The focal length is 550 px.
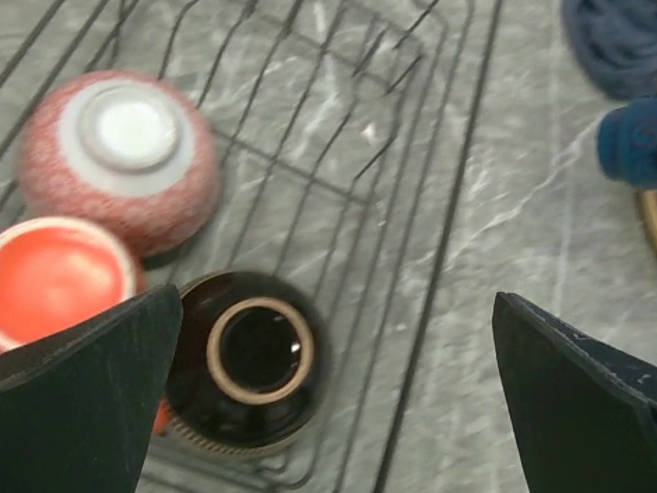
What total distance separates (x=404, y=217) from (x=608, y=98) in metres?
0.315

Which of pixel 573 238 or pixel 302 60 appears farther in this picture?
pixel 573 238

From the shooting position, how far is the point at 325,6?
469 millimetres

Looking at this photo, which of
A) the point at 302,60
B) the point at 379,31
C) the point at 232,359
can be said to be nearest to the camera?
the point at 232,359

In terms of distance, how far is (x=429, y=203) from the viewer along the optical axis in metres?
0.452

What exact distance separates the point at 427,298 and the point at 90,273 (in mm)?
267

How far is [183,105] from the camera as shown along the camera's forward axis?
1.056 feet

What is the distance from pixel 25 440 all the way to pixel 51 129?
0.809 feet

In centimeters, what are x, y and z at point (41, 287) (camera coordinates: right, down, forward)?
(-11.0, 1.6, 21.5)

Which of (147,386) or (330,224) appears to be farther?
(330,224)

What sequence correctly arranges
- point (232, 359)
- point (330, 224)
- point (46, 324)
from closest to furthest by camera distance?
1. point (46, 324)
2. point (232, 359)
3. point (330, 224)

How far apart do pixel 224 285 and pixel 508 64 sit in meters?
0.389

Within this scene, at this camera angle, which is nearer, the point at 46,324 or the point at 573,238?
the point at 46,324

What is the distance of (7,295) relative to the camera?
21.1cm

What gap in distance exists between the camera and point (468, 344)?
42.8cm

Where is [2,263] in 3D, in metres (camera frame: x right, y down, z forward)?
(-0.124, 0.006, 0.213)

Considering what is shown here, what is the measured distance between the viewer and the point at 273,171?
1.339ft

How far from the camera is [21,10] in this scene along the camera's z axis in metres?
0.373

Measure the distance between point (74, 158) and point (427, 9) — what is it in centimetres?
36.8

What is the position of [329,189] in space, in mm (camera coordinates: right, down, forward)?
(1, -44, 421)

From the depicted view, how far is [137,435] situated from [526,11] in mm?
589

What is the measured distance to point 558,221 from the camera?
0.500m

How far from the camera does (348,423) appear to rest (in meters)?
0.377
